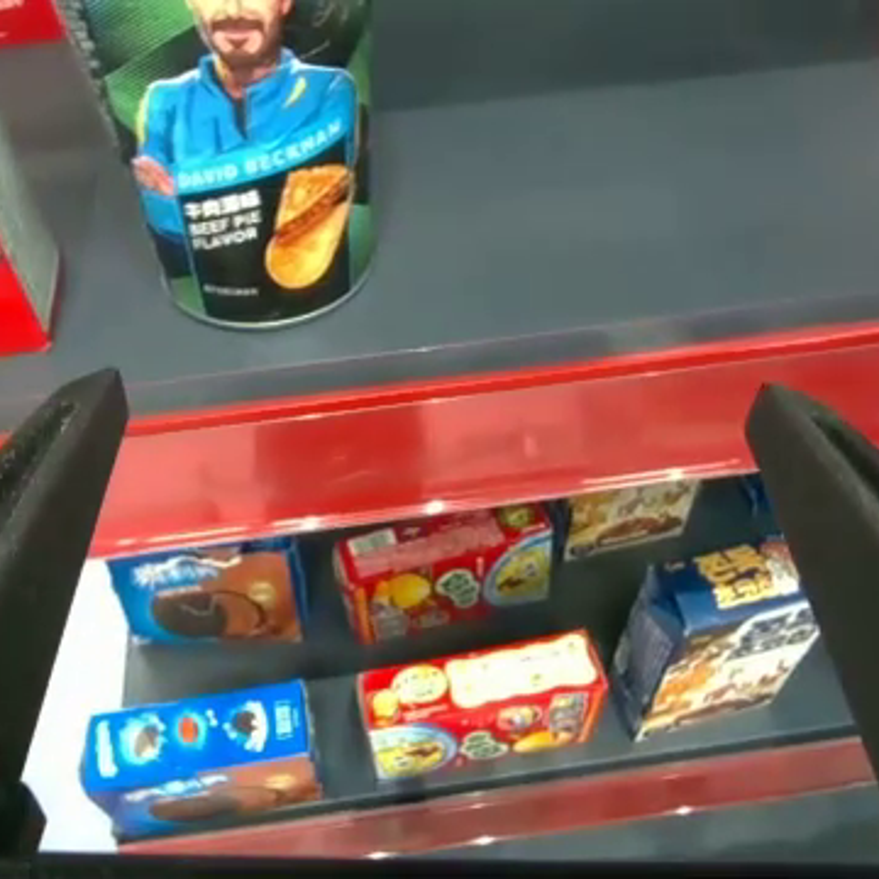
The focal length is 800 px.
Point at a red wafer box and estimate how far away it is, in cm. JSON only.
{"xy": [479, 706], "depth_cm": 49.0}
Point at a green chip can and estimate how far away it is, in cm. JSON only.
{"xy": [235, 74], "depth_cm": 18.4}
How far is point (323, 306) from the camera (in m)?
0.222
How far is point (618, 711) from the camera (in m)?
0.550
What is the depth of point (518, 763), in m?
0.536
